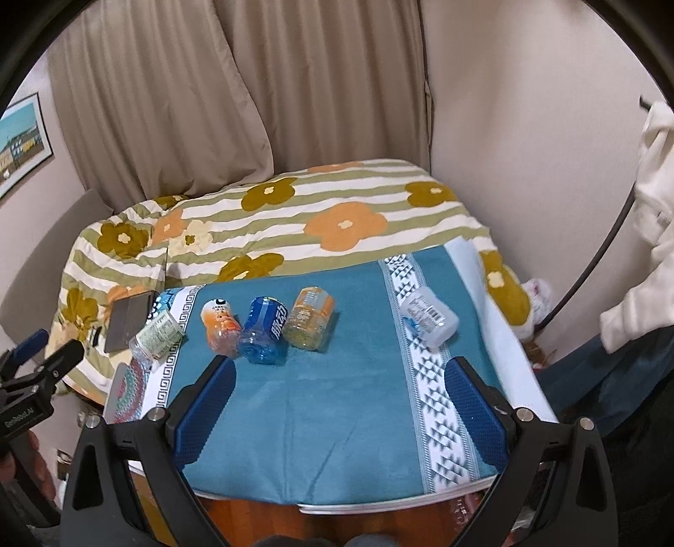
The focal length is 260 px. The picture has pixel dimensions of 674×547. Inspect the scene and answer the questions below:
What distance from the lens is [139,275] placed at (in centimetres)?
89.0

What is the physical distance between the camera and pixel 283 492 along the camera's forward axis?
245mm

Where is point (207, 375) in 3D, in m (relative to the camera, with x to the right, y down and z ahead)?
(-0.052, 0.036, 0.090)

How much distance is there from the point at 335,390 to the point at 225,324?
0.635 ft

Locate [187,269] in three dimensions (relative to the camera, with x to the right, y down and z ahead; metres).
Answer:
(-0.576, -0.064, 0.875)

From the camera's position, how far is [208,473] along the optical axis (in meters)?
0.260

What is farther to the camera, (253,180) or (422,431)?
(253,180)

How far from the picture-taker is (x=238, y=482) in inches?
9.97

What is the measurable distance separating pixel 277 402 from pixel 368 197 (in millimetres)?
886

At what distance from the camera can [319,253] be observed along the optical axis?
32.78 inches

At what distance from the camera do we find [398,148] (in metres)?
1.381

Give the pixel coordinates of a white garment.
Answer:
[645,236]

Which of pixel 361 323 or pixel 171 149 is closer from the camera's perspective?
pixel 361 323

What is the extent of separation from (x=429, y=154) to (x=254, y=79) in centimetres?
106.2

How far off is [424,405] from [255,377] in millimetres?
252

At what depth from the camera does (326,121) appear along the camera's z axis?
1231 millimetres

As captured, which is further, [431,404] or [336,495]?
[431,404]

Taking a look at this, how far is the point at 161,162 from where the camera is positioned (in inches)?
45.65
